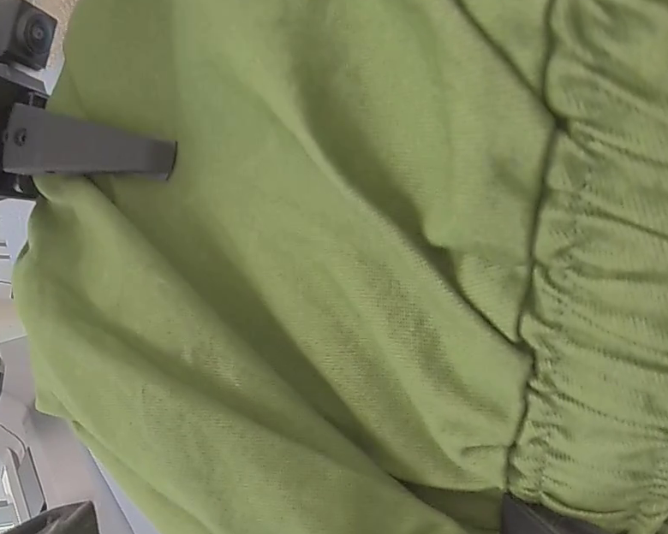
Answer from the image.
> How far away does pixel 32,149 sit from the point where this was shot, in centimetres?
15
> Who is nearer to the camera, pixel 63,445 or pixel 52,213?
pixel 52,213
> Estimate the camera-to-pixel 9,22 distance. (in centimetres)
16
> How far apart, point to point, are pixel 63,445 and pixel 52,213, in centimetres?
25
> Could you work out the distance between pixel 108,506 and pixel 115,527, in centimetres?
2
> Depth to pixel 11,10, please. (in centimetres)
15
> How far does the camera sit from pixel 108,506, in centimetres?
25
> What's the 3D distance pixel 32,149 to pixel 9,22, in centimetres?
7
